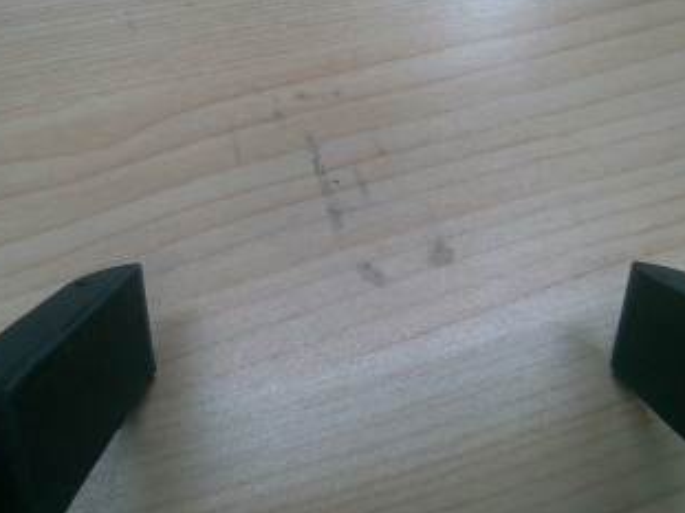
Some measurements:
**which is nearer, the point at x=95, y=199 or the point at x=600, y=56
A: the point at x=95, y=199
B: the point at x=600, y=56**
A

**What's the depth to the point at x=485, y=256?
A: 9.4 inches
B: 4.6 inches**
B

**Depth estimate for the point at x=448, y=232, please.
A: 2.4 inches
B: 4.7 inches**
B

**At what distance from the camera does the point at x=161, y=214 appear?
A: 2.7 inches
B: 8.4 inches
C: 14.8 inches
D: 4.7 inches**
D

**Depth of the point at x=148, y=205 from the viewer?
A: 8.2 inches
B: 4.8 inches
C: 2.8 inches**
B

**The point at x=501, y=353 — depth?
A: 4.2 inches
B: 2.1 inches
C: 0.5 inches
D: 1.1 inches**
A

